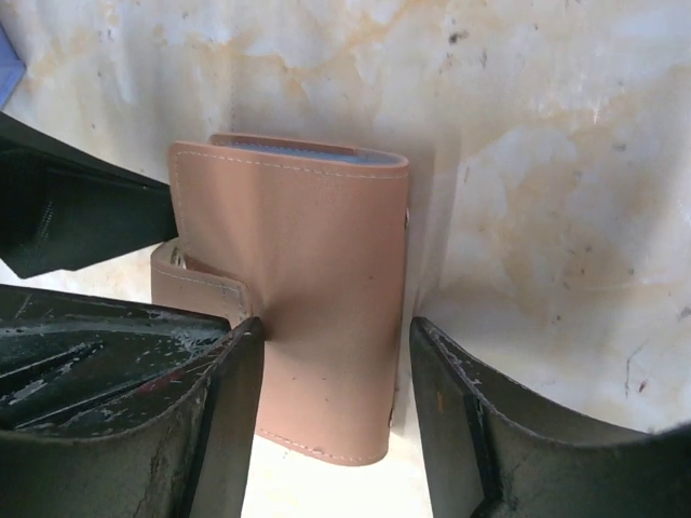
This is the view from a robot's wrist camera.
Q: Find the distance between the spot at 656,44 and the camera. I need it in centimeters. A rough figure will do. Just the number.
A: 9
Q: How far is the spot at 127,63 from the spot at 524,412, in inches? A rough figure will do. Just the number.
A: 8
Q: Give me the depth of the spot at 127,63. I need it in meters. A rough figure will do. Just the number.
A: 0.19
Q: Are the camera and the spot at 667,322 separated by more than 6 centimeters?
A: Yes
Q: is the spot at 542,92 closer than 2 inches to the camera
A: No
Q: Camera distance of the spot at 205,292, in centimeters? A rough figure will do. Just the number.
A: 15
